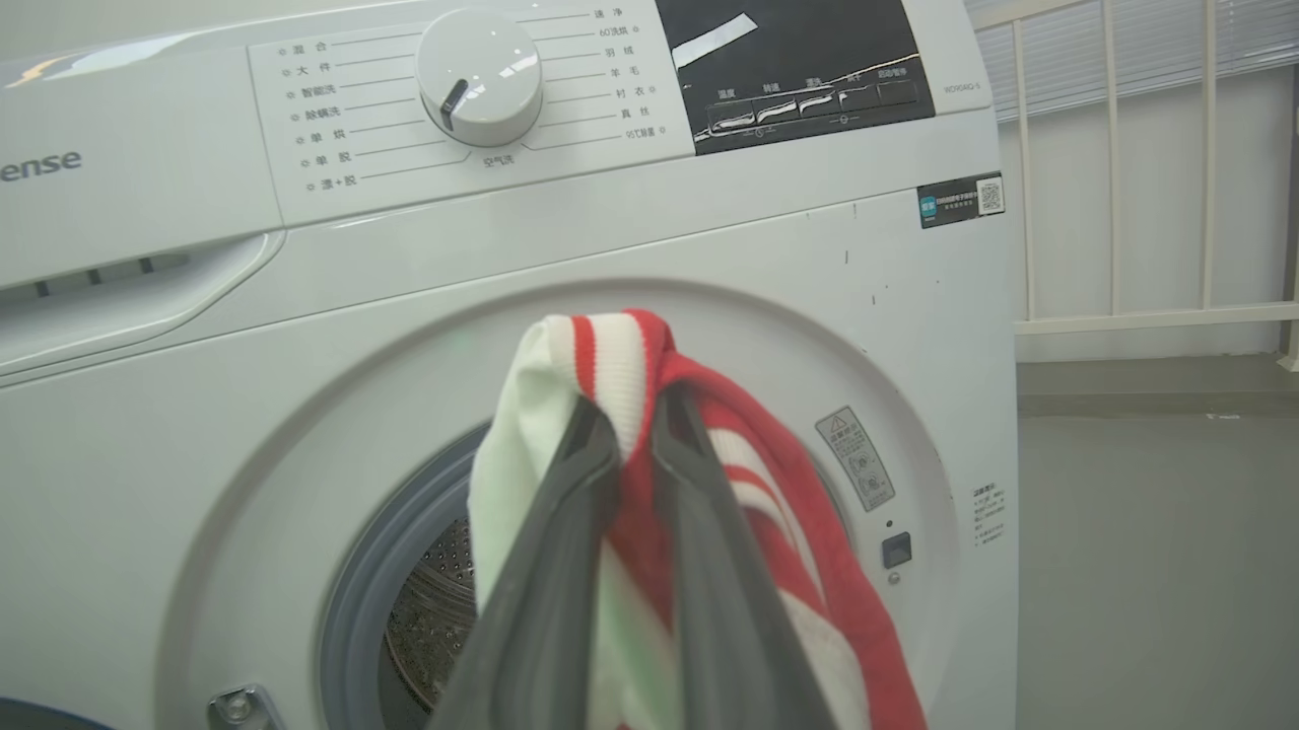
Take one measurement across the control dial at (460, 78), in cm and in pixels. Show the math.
Real size ≈ 5.3 cm
Edges: (416, 78), (542, 78)
Size in pixels = 542 − 416 = 126 px
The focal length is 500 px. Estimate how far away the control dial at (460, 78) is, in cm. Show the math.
Depth = focal length × real size ÷ size in pixels = 500 × 5.3 ÷ 126 = 21.0 cm
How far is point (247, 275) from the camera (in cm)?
22.0
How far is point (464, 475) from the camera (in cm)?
27.3
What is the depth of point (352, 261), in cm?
22.9
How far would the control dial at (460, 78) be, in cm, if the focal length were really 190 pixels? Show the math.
Depth = focal length × real size ÷ size in pixels = 190 × 5.3 ÷ 126 = 8.0 cm
